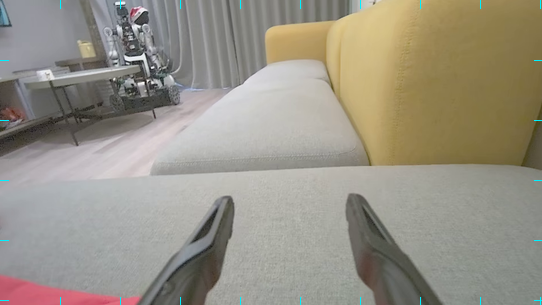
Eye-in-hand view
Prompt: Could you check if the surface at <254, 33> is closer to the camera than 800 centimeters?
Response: Yes.

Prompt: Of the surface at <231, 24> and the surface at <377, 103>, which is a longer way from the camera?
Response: surface at <231, 24>

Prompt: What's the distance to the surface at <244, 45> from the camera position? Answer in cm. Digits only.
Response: 366

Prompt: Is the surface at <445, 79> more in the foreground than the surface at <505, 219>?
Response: No.

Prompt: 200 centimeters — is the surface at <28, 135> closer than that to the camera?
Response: No.

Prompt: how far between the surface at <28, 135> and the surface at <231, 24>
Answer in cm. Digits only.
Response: 239

